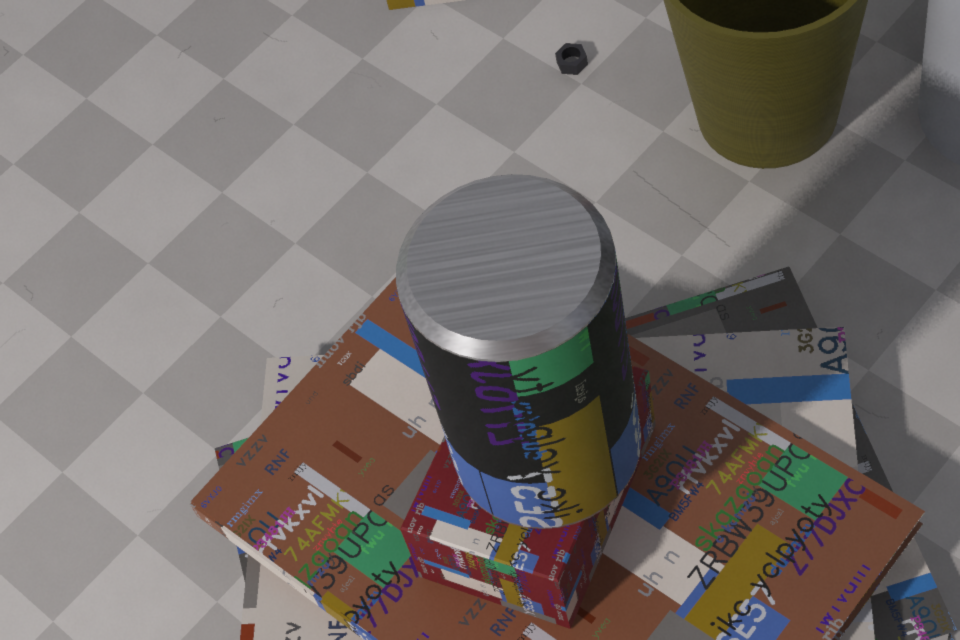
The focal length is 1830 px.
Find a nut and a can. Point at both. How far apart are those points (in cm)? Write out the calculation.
Nut: at (571, 52), depth ≈ 83.8 cm
Can: at (524, 347), depth ≈ 52.7 cm
Gap across the image ≈ 13.3 cm
Depth gap = 83.8 - 52.7 = 31.1 cm
Straight-line distance = √(gap across the image² + depth gap²) = √(13.3² + 31.1²) = 33.8 cm
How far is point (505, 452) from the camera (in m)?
0.58
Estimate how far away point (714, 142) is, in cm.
79.3
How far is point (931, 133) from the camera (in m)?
0.78
